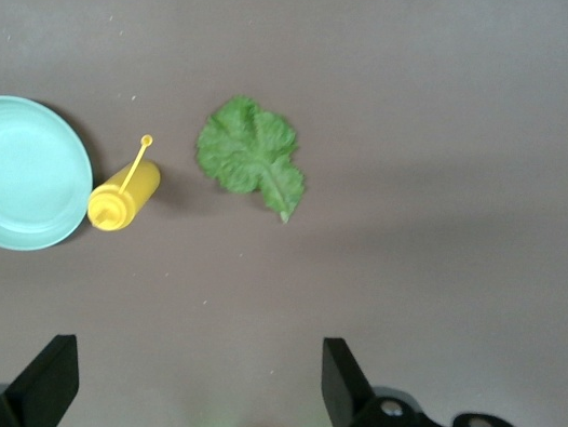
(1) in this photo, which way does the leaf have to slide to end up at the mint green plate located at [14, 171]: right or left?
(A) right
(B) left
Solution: (B)
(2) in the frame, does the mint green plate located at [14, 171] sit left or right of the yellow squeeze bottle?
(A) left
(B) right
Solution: (A)
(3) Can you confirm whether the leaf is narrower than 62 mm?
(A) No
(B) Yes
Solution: (A)
